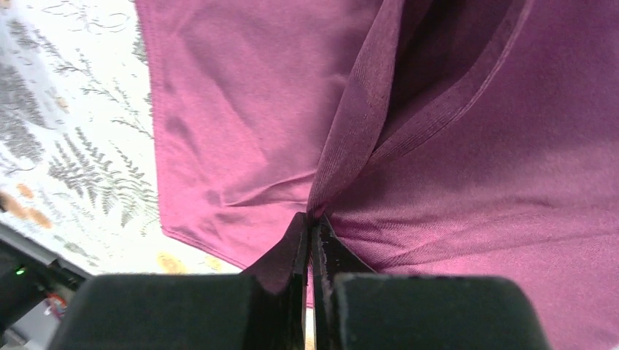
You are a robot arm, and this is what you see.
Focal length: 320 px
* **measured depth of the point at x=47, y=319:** 55.5 centimeters
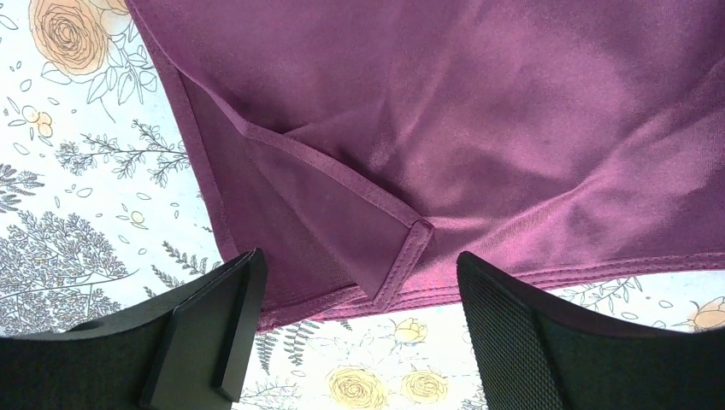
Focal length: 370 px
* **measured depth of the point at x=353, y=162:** 16.4 centimeters
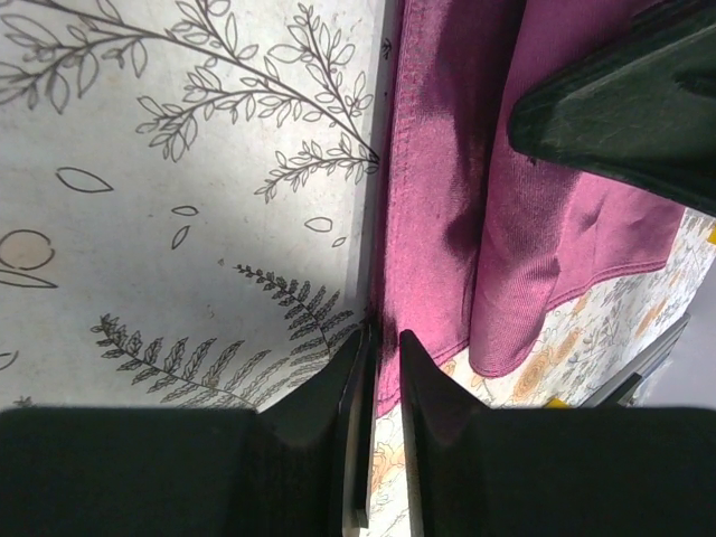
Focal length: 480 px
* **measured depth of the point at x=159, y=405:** 11.2 centimeters
